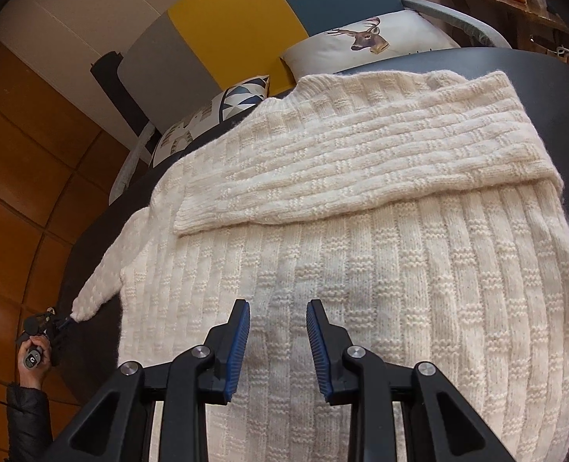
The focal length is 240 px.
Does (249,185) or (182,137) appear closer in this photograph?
(249,185)

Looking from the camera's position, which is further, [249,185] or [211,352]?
[249,185]

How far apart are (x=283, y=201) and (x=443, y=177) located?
0.12m

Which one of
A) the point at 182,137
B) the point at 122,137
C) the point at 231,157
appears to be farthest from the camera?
the point at 122,137

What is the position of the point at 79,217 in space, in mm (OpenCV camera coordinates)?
(-1068, -84, 912)

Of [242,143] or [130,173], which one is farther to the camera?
[130,173]

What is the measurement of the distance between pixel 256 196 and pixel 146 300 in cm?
16.8

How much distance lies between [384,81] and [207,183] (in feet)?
0.76

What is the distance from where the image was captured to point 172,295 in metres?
0.21

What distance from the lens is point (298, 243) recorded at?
17.6 centimetres

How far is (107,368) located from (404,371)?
38.9 cm

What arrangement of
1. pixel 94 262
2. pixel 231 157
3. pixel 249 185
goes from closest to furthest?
pixel 249 185
pixel 231 157
pixel 94 262

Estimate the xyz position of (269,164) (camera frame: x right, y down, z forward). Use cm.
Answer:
(-1.5, -6.4, 22.5)

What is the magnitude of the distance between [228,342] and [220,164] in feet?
0.77

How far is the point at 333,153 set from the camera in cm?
19.5

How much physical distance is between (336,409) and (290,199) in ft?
0.50

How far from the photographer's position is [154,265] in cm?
24.7

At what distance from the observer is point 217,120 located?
623 millimetres

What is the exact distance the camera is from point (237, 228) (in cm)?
21.3

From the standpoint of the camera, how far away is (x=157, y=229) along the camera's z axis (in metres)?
0.28

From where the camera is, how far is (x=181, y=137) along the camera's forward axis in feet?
2.25

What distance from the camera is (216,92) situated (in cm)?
78.0

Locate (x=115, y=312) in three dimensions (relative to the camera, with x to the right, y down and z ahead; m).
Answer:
(-0.257, 0.122, 0.285)
